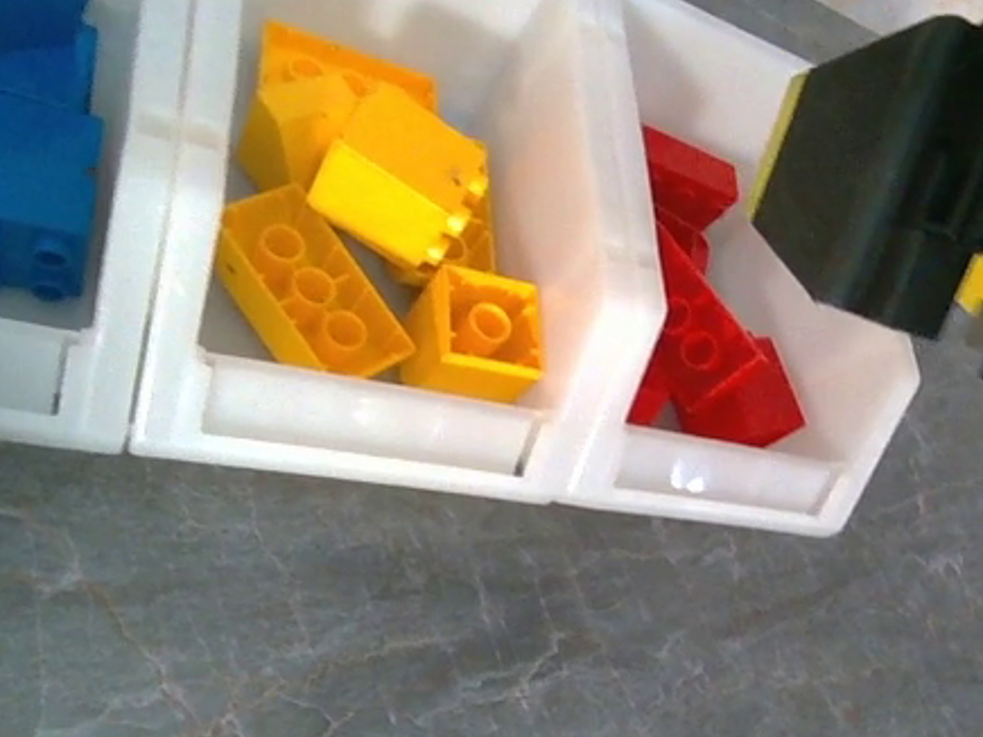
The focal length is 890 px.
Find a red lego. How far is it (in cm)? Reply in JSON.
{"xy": [697, 186], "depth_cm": 36.1}
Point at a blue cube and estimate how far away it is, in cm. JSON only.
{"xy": [19, 195], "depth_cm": 22.0}
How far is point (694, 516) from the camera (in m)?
0.299
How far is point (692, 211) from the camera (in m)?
0.375
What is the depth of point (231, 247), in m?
0.253
